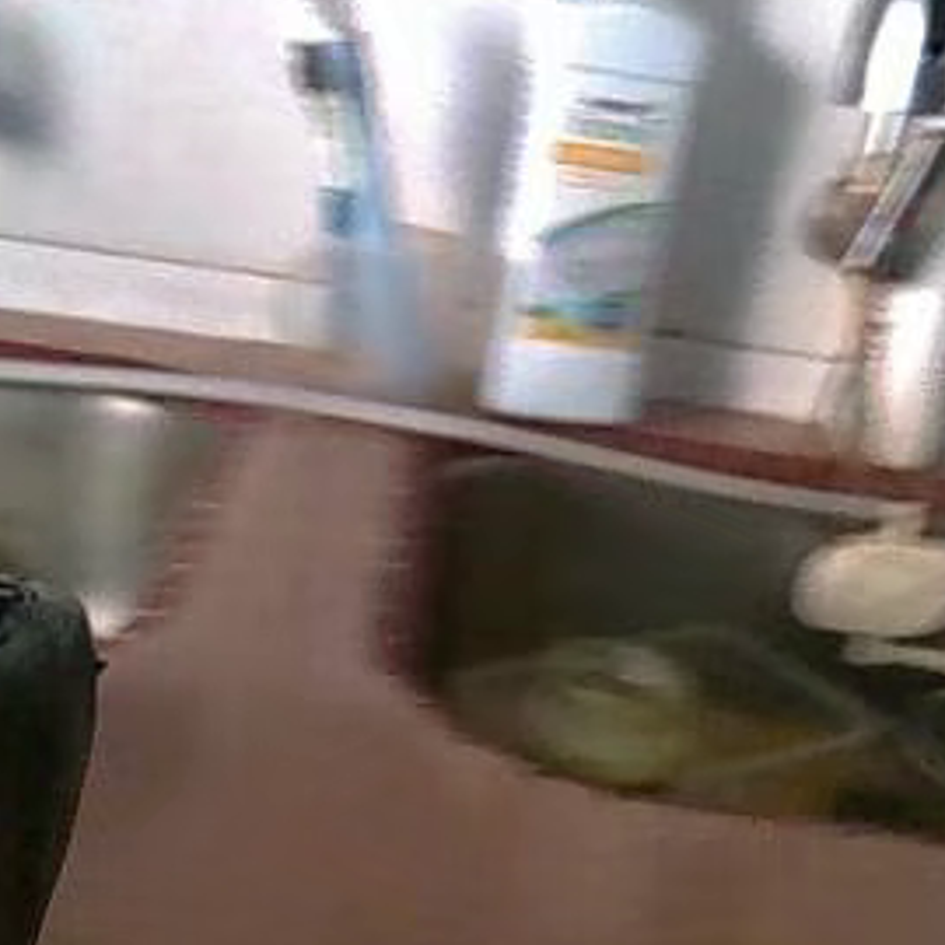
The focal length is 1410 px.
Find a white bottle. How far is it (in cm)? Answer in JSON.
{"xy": [589, 183], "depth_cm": 61.9}
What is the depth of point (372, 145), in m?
0.591
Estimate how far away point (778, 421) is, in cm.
72.5
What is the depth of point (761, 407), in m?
0.730
